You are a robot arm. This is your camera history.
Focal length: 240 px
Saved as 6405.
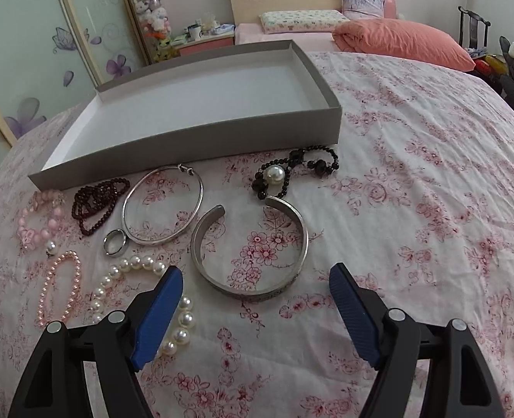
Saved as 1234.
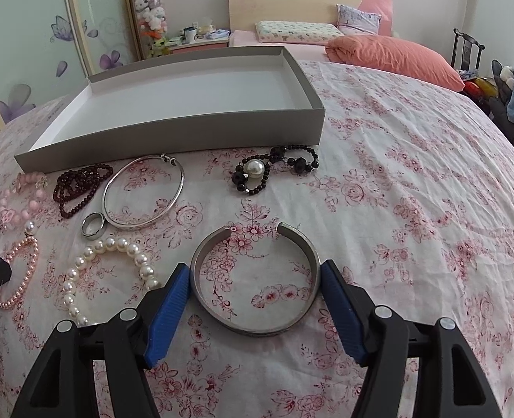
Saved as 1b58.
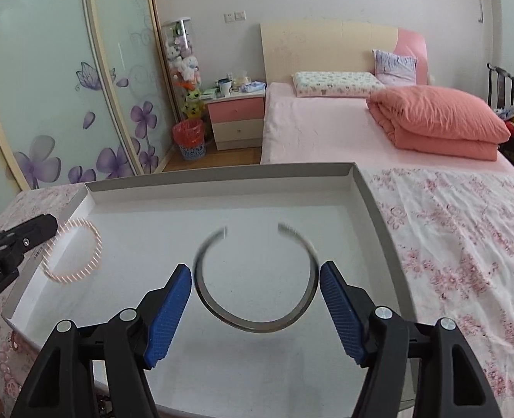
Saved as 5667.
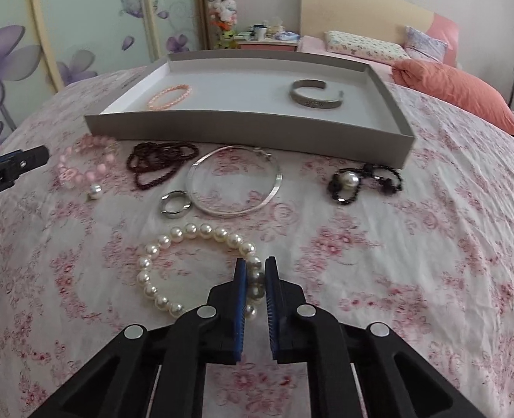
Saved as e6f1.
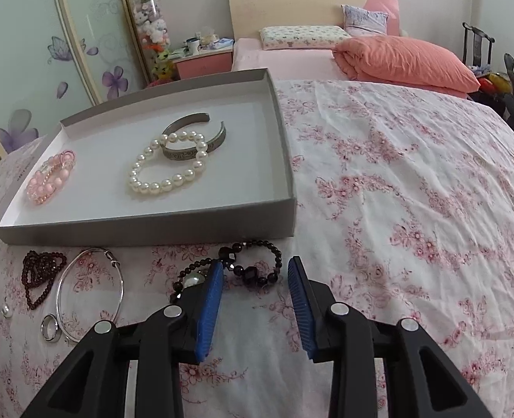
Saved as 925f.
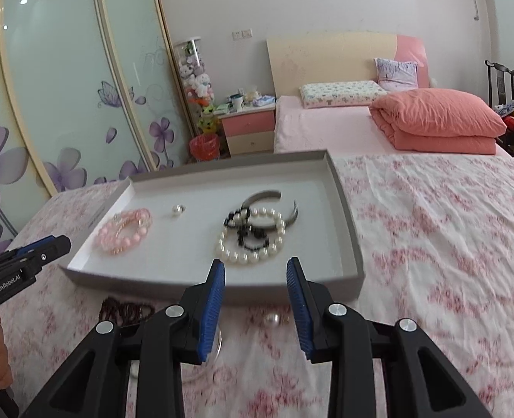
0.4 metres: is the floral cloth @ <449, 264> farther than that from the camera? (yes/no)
No.
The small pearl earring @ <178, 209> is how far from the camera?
0.298 metres.
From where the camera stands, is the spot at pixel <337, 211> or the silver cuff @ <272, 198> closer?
The spot at pixel <337, 211>.
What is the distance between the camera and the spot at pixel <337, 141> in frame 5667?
0.170 metres.
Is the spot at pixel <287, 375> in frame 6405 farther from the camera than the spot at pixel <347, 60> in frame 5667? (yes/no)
No.
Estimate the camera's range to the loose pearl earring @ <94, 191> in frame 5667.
0.160 metres.
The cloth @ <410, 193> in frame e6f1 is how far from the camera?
0.151 metres.
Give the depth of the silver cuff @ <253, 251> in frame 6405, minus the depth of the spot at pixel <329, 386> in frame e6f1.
0.050 metres.
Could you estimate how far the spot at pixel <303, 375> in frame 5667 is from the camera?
0.092 metres.
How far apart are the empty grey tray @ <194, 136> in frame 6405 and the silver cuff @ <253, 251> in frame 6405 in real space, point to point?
0.091 metres.
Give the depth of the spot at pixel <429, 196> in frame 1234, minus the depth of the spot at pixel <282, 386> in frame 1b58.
0.045 metres.
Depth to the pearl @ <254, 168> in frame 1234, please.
0.158 metres.
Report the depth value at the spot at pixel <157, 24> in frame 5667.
1.115 metres.
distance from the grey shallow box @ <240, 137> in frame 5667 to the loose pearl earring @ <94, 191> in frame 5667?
0.129 metres.
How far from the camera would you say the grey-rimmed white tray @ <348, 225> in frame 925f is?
0.197 metres.
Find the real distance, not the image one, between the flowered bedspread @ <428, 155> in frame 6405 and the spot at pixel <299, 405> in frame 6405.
0.206 metres.
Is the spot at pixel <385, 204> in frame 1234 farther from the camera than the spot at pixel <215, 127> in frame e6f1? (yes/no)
No.
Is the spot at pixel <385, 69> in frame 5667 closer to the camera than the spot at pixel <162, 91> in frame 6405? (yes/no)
No.
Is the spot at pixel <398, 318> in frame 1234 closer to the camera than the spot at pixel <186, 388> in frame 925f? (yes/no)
Yes.
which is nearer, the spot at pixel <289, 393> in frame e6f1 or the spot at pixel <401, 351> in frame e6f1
The spot at pixel <401, 351> in frame e6f1.
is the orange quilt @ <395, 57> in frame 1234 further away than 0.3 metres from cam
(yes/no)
Yes.
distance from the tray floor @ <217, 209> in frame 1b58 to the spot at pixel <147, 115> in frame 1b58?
1.718 metres.
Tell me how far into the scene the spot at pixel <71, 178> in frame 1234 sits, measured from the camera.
0.164 metres.
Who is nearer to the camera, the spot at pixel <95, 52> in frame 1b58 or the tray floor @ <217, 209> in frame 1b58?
The tray floor @ <217, 209> in frame 1b58.
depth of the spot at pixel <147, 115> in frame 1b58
1.581 metres.
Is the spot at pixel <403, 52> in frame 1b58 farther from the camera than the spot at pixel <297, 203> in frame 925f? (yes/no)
Yes.
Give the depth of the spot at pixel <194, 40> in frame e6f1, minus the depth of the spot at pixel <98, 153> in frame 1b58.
0.387 metres.
